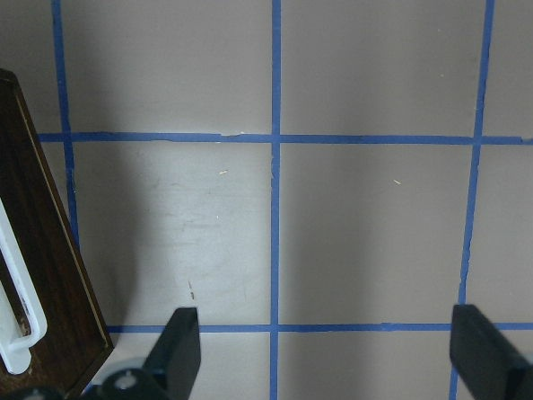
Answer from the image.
tcp to the white handle along the approach axis, how far
Answer: 15.9 centimeters
how do i move the hand so it points straight at the white handle, left/right and up/down
Answer: Left by 24.4 centimeters and down by 10.5 centimeters
